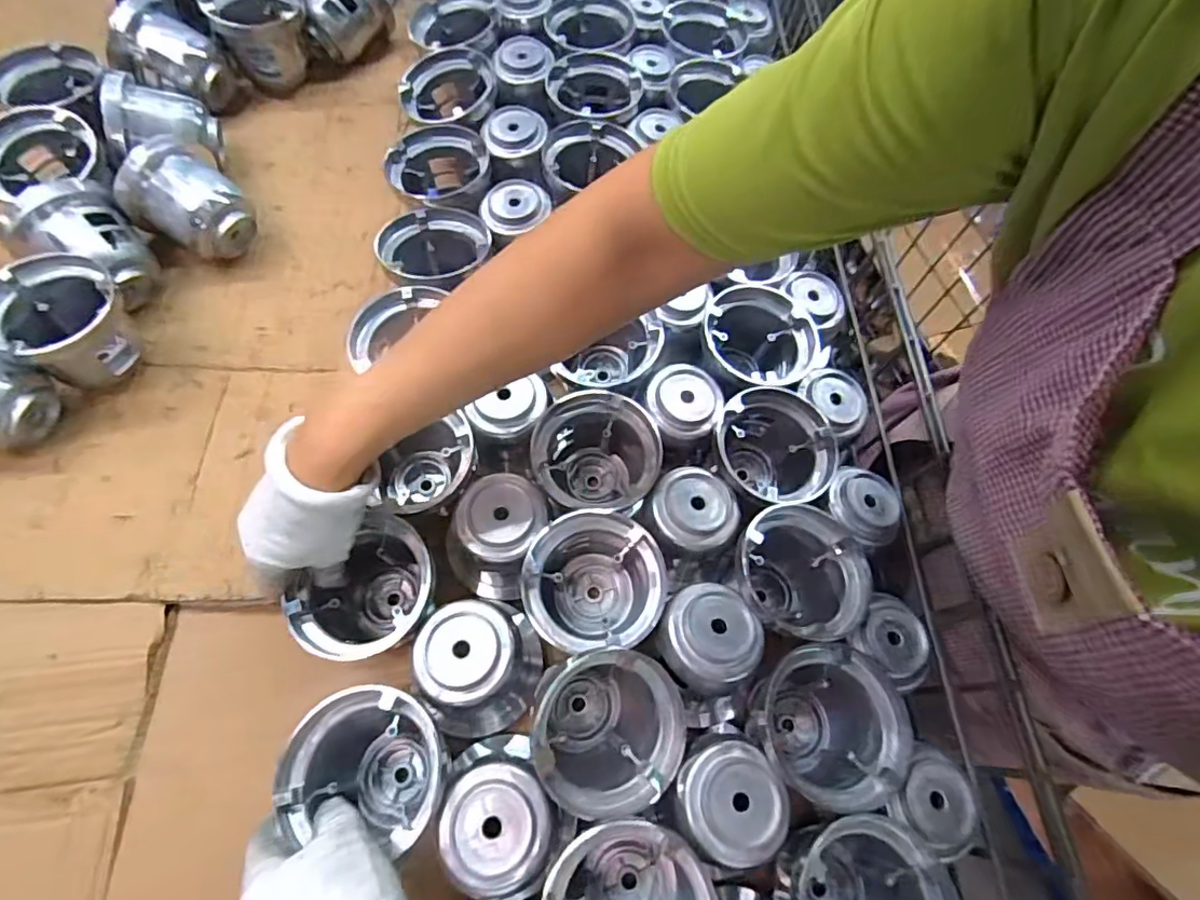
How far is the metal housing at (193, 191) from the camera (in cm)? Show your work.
Opposite edges: (121, 164), (256, 234)
Actual size ≈ 13.7 cm
Size in the image = √((256 - 121)² + (234 - 164)²) = 152 px
Focal length ≈ 610 px
Distance = focal length × actual size / size in the image = 610 × 13.7 / 152 = 55.0 cm
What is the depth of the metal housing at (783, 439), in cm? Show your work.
Opposite edges: (715, 445), (838, 445)
Actual size ≈ 9.8 cm
Size in the image = 838 - 715 = 123 px
Distance = focal length × actual size / size in the image = 610 × 9.8 / 123 = 48.6 cm
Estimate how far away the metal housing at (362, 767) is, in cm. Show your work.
Opposite edges: (275, 772), (448, 772)
Actual size ≈ 10.7 cm
Size in the image = 448 - 275 = 173 px
Distance = focal length × actual size / size in the image = 610 × 10.7 / 173 = 37.7 cm
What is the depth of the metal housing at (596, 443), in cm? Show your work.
Opposite edges: (529, 450), (663, 450)
Actual size ≈ 10.5 cm
Size in the image = 663 - 529 = 134 px
Distance = focal length × actual size / size in the image = 610 × 10.5 / 134 = 47.8 cm
